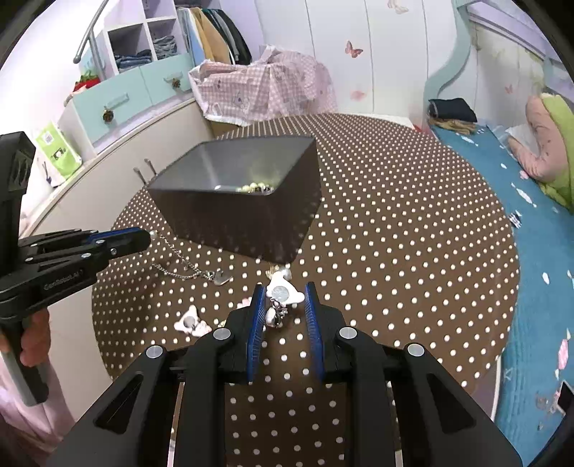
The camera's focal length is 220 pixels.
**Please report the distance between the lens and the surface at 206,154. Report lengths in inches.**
Estimated at 9.8in.

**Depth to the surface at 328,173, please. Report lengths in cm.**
Somewhere near 26.2cm.

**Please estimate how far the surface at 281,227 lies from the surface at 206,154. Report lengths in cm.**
Roughly 16.3cm.

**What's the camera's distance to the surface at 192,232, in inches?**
About 8.1in.

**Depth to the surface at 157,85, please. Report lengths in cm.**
About 78.9cm.

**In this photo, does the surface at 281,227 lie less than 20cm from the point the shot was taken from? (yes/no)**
Yes

